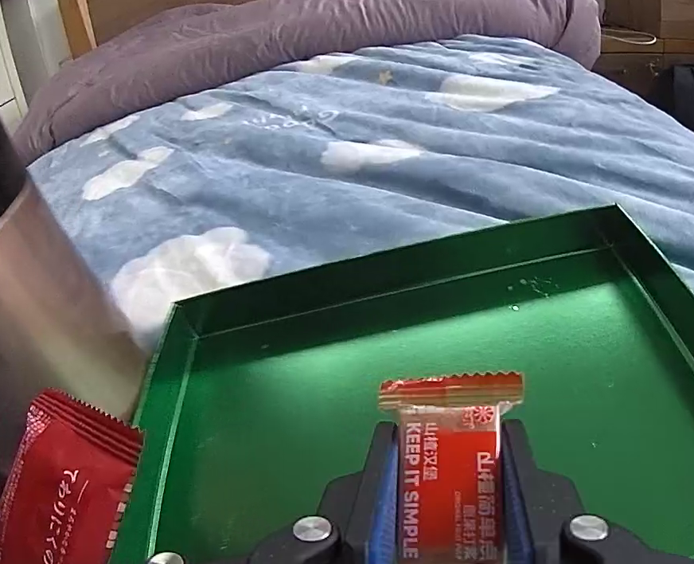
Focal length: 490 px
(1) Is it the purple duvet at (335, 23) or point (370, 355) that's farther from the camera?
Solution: the purple duvet at (335, 23)
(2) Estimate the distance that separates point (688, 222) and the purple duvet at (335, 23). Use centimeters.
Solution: 92.9 centimetres
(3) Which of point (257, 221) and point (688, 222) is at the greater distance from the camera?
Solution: point (257, 221)
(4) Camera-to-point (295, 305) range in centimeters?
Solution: 31.4 centimetres
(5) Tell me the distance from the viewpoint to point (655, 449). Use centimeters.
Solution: 17.4 centimetres
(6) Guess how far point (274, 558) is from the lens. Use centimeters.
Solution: 7.1 centimetres
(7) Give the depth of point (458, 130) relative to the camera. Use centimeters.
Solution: 50.3 centimetres
